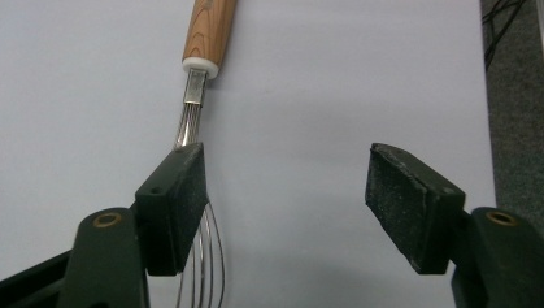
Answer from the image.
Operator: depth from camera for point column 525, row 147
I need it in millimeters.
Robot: 823 mm.
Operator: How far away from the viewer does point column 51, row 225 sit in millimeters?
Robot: 161 mm.
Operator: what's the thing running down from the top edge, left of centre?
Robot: a whisk
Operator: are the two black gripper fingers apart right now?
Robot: Yes, there's a clear gap between them.
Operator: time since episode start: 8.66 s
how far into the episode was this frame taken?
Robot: It was taken 8.66 s after the episode started.
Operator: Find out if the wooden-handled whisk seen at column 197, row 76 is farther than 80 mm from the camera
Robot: Yes.
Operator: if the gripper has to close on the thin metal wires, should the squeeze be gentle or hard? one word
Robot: Gentle
